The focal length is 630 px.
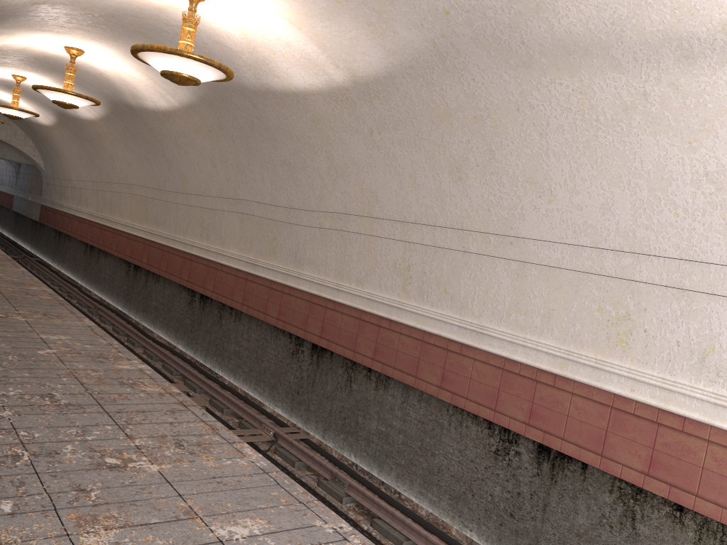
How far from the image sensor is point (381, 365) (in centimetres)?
780

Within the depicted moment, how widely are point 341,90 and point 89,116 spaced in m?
10.2

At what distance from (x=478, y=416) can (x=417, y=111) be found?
3.25 meters

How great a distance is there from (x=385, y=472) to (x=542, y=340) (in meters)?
2.82

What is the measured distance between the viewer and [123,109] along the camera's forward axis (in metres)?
12.8

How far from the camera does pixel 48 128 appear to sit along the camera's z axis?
1907 cm

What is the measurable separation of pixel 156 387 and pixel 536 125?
4465mm

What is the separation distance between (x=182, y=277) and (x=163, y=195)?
2.13 meters

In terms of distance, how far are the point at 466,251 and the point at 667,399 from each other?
8.21 ft

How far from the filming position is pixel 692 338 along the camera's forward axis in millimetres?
4936

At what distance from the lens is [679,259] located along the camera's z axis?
4909mm

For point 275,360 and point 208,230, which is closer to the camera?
point 275,360

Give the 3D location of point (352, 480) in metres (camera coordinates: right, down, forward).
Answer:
(-0.12, 2.33, 7.04)

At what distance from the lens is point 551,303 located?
19.6 ft

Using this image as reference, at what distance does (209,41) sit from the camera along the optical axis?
306 inches

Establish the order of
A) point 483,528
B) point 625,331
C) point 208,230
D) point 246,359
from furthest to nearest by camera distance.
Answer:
1. point 208,230
2. point 246,359
3. point 483,528
4. point 625,331

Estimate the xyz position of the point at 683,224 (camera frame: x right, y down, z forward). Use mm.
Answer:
(2460, -369, 4843)

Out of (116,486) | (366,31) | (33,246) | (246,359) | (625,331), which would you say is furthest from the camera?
(33,246)

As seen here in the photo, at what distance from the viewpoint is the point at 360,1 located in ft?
18.0

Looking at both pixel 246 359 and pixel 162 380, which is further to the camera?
pixel 246 359

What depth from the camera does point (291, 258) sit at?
9.65m

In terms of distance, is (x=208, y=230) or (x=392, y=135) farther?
(x=208, y=230)

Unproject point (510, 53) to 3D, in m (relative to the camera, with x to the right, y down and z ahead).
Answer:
(1.18, -1.77, 5.08)
